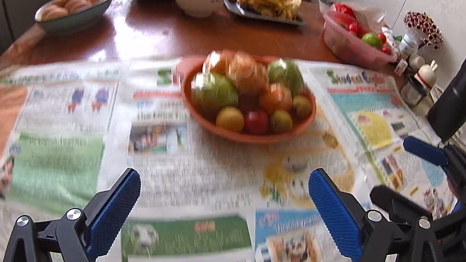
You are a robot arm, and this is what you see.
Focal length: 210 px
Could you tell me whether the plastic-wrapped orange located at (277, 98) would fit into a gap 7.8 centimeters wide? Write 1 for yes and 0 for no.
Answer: 1
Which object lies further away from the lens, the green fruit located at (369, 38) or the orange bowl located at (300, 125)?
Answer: green fruit
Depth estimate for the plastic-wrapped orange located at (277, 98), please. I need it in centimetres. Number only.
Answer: 21.3
